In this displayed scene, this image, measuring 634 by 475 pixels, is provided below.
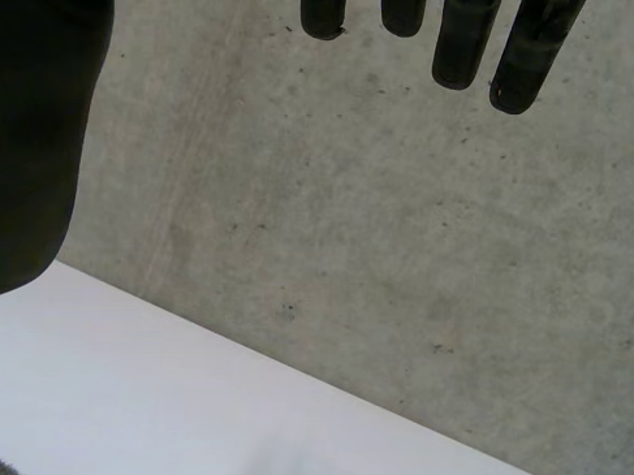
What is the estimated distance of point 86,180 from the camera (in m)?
0.73

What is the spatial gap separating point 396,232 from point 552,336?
23.7 cm

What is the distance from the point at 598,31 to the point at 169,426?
0.65 metres

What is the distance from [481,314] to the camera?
673 mm

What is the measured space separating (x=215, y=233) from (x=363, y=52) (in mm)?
313

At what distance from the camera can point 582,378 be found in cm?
66.6

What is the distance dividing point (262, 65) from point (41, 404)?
46.6 cm

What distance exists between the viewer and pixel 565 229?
640mm

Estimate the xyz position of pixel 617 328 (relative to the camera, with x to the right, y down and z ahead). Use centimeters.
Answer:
(37.5, 11.3, 65.1)

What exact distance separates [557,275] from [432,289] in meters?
0.15

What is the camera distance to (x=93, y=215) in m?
0.74

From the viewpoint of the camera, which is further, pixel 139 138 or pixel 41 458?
pixel 139 138

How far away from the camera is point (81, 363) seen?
545mm

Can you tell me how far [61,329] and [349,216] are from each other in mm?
376

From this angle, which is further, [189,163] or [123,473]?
[189,163]

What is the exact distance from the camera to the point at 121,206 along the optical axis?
730 mm

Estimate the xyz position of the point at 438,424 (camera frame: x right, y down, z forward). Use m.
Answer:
(0.163, 0.252, 0.704)

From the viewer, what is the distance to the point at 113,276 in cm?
74.8

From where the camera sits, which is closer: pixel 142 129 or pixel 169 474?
pixel 169 474

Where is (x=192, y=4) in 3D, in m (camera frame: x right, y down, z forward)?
(-0.168, -0.313, 0.669)

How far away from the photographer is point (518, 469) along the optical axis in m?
0.69
